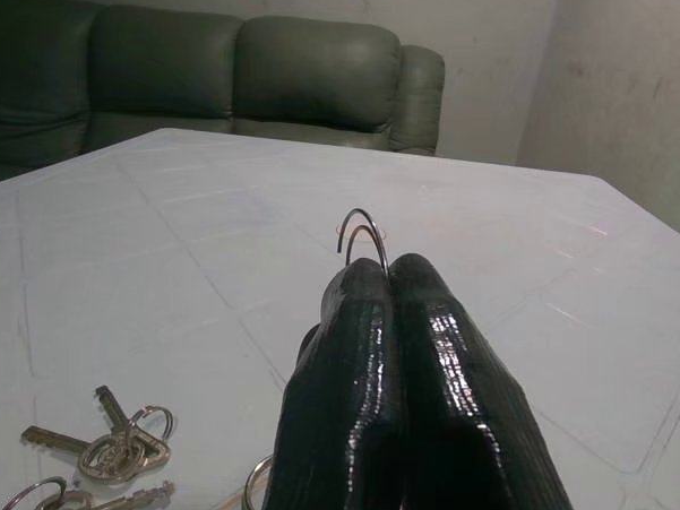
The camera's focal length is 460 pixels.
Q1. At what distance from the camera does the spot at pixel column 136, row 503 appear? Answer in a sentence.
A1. The spot at pixel column 136, row 503 has a depth from the camera of 16.5 centimetres.

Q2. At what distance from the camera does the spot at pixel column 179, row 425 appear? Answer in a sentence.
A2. The spot at pixel column 179, row 425 has a depth from the camera of 20.1 centimetres.

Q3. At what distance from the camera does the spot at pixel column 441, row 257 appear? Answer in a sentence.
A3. The spot at pixel column 441, row 257 has a depth from the camera of 40.3 centimetres.

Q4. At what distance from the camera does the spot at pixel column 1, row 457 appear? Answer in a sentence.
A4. The spot at pixel column 1, row 457 has a depth from the camera of 18.0 centimetres.

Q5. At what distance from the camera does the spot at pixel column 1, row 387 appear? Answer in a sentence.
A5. The spot at pixel column 1, row 387 has a depth from the camera of 21.2 centimetres.

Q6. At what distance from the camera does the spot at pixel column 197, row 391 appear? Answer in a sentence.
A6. The spot at pixel column 197, row 391 has a depth from the camera of 22.2 centimetres.

